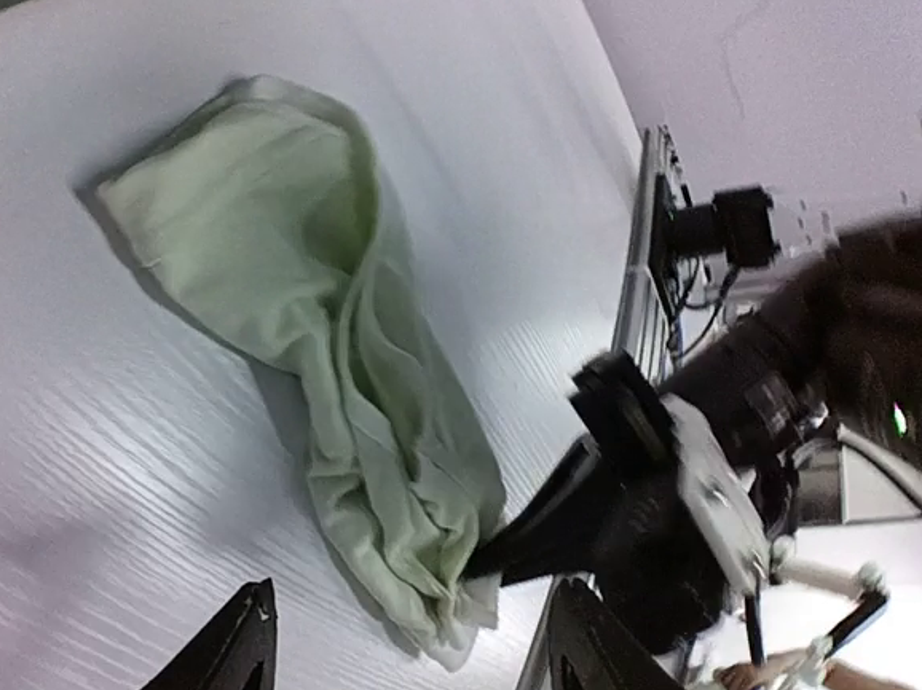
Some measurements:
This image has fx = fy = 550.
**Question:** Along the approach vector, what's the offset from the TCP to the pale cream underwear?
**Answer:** 8 centimetres

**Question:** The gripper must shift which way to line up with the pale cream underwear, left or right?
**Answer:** Left

